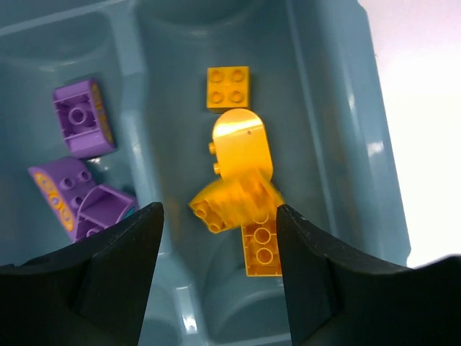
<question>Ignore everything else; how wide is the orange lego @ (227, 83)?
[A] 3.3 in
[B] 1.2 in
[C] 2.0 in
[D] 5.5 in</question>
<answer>B</answer>
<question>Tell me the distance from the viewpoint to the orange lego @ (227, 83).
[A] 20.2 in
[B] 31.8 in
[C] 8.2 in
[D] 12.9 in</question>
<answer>C</answer>
